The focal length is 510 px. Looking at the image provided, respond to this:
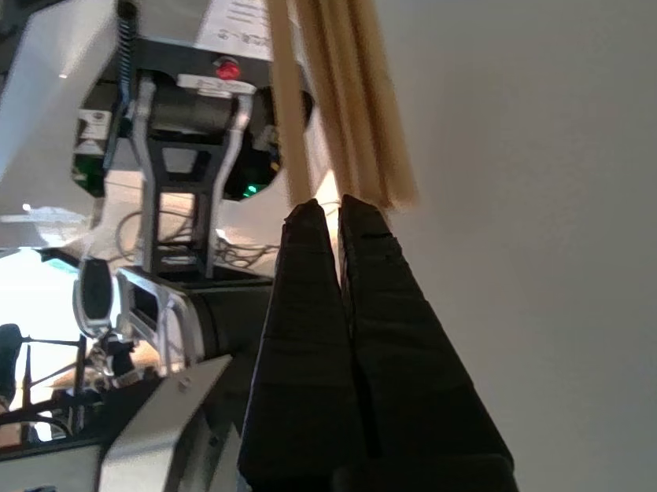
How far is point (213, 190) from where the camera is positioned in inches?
31.44

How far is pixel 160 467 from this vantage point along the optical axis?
0.373m

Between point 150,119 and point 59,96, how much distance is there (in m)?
0.148

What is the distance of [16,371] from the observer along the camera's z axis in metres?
1.459

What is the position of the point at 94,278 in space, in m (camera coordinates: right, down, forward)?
(-0.187, 0.026, 0.394)

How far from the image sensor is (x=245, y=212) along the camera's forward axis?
2.981 feet

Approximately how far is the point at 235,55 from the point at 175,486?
1.531 feet

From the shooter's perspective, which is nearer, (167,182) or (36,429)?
(36,429)

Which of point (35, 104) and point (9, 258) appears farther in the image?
point (9, 258)

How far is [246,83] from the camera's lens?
25.12 inches

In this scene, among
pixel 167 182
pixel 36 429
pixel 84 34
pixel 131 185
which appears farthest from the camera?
pixel 131 185

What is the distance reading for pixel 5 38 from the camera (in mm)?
517

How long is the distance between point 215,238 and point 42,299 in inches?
39.31

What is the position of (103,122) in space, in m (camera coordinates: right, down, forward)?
(-0.314, -0.172, 0.686)

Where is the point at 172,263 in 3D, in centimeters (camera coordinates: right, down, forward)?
(-25.3, 2.9, 80.9)

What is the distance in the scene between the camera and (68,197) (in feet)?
2.447

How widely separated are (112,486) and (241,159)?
60.5 cm

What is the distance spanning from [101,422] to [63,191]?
49.1cm

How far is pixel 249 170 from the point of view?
87.6 cm

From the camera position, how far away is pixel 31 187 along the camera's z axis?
0.705 meters

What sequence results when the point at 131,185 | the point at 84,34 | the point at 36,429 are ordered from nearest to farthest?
1. the point at 36,429
2. the point at 84,34
3. the point at 131,185

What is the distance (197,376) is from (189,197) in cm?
45.4

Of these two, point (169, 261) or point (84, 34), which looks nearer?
point (84, 34)
